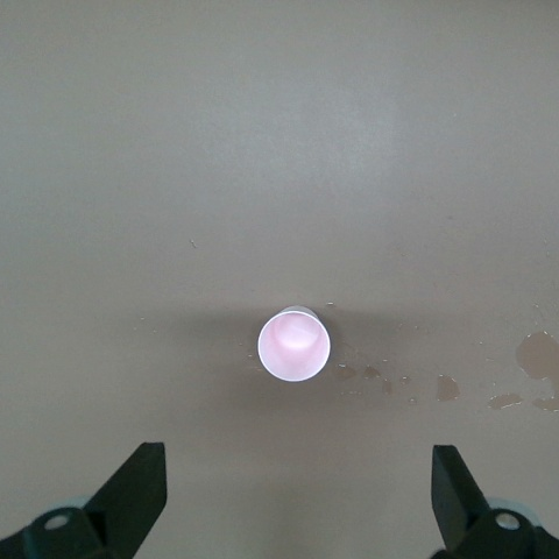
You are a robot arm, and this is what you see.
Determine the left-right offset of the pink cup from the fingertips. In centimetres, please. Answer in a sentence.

Seen from the wrist camera, the pink cup is offset from the fingertips by 3.4 cm to the left.

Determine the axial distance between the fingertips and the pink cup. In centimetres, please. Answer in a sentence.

The along-axis distance from the fingertips to the pink cup works out to 38.7 cm.

